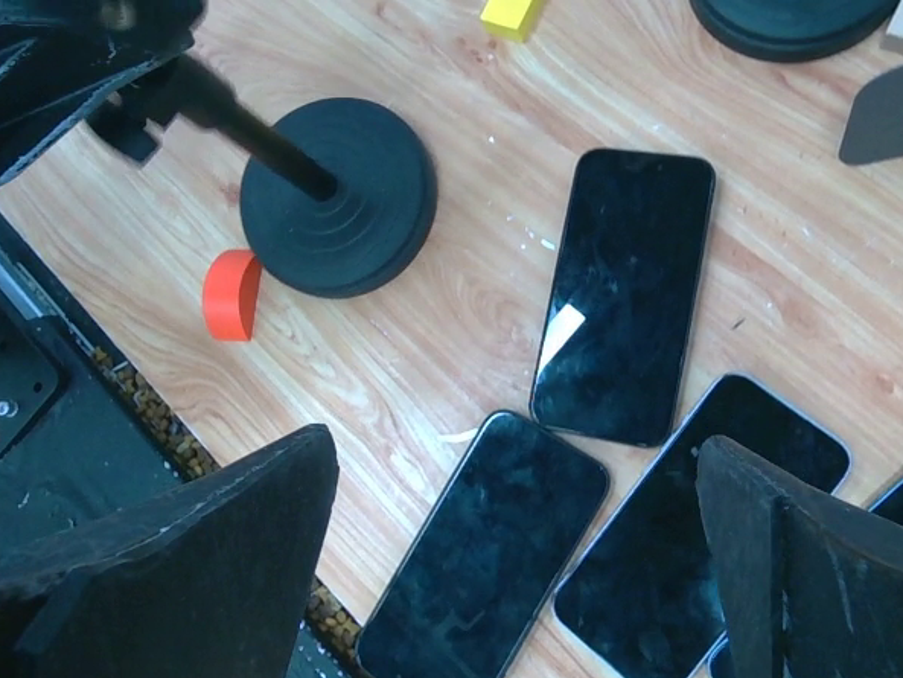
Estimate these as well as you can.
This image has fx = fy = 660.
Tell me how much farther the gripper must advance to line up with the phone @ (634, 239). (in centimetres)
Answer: 17.5 cm
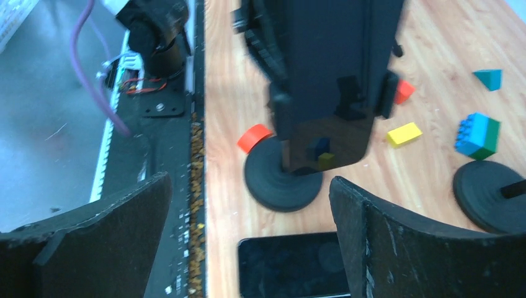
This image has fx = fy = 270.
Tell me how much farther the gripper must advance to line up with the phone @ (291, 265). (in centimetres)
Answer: 1.3 cm
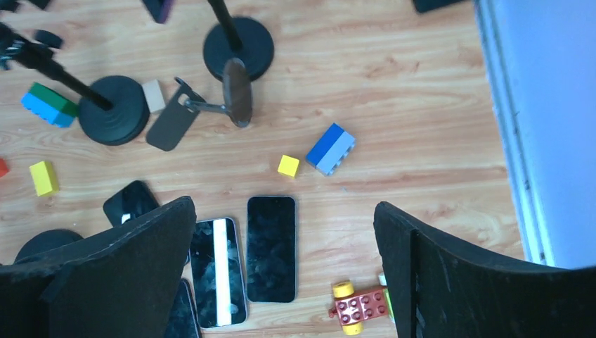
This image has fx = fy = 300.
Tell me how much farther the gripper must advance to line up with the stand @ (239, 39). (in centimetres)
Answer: 34.8 cm
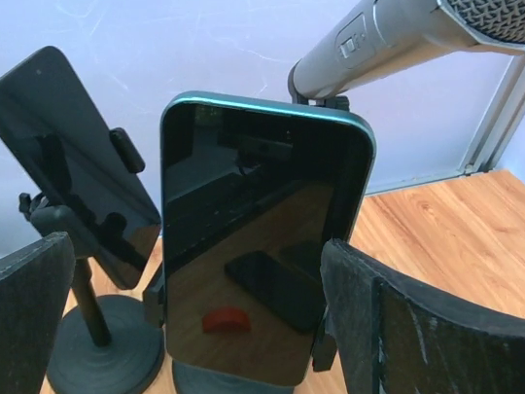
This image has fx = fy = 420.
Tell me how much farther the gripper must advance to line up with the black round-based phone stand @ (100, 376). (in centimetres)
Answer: 2.8 cm
